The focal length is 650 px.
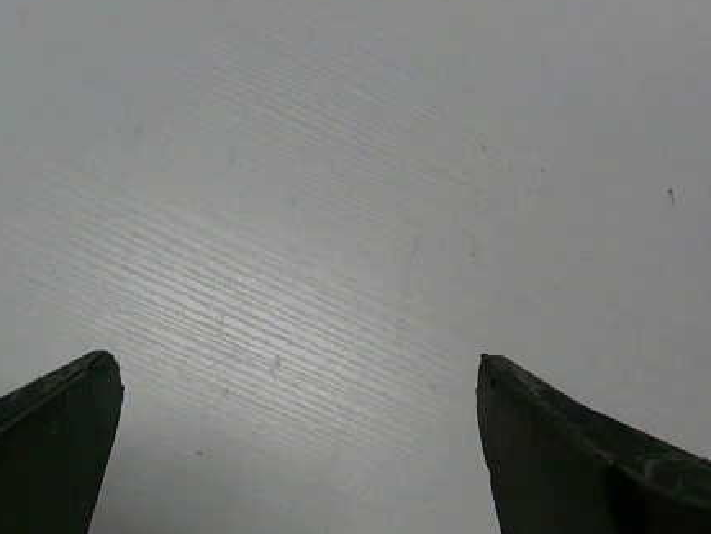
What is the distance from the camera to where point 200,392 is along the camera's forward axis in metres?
0.280

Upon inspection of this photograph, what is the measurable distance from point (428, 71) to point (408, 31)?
0.078 feet

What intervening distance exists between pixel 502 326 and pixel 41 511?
0.871 ft

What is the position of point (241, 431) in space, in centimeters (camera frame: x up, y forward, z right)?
(-7.4, 28.3, -5.1)

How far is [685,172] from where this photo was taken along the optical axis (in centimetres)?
39.8

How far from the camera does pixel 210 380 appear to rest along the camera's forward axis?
28.3 centimetres

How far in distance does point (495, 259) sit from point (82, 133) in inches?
8.35

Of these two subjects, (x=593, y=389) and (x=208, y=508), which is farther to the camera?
(x=593, y=389)

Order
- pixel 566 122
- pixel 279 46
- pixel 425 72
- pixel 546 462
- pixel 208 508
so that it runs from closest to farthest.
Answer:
pixel 546 462, pixel 208 508, pixel 279 46, pixel 425 72, pixel 566 122

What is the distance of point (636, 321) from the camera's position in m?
0.365

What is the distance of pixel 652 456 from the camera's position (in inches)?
3.44

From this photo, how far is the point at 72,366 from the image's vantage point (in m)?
0.129

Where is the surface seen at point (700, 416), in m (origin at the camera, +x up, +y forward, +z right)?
(-0.084, 0.366, 0.193)

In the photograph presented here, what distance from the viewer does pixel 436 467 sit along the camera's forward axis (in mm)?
309

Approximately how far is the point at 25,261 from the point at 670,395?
0.338 meters

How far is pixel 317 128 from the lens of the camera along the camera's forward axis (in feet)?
1.064

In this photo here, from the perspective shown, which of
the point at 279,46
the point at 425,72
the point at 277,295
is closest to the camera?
the point at 277,295

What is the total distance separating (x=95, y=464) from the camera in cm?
12.9

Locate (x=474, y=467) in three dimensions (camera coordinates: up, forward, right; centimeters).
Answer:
(-9.9, 31.5, 5.8)

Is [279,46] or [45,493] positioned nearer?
[45,493]

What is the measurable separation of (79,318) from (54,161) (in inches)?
2.81

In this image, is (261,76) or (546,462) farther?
(261,76)

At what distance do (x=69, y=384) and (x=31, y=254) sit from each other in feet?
0.577
